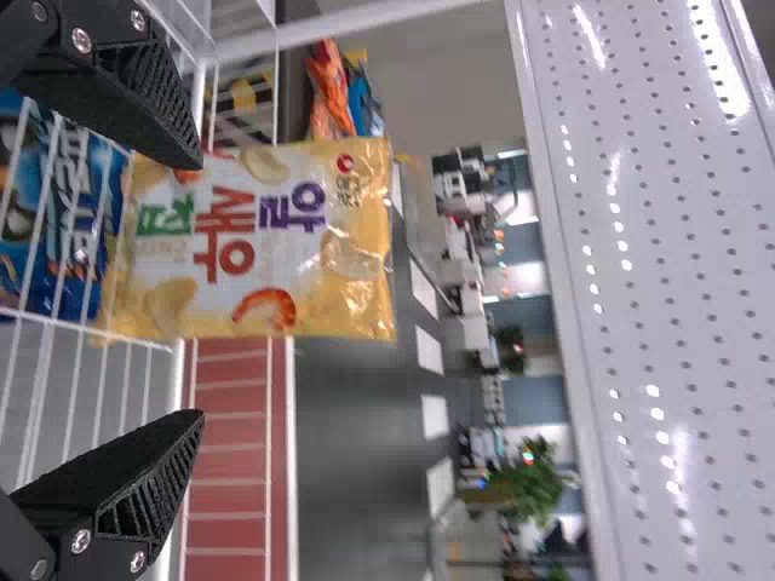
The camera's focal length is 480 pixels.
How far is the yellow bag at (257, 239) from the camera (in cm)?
39.3
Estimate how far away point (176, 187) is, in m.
0.392
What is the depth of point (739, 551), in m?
0.295
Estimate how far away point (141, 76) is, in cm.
10.6
